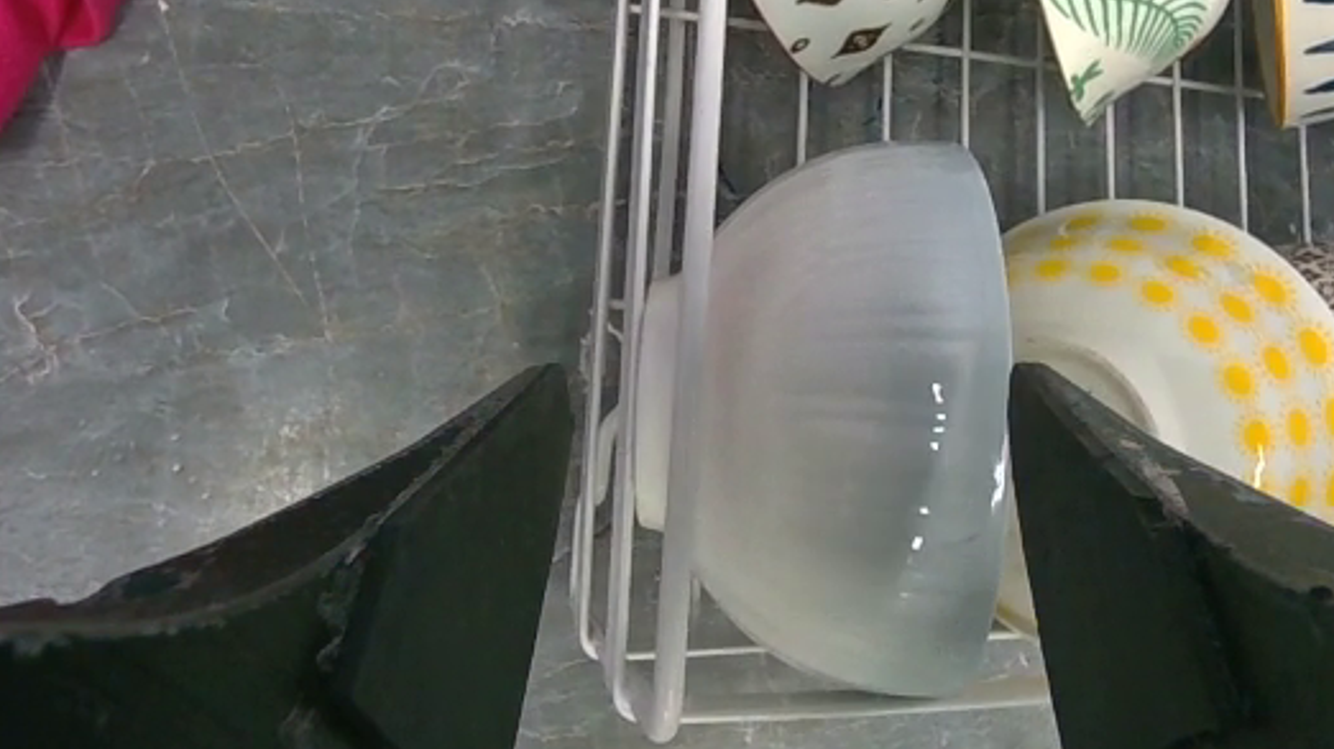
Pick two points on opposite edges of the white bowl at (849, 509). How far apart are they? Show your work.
True size ≈ 10.0 cm
Edges: (845, 680), (856, 148)
Apparent size = √((856 − 845)² + (680 − 148)²) = 532 px
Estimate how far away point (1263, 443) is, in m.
0.205
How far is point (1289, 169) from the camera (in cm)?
40.0
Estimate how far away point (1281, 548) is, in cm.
8.0
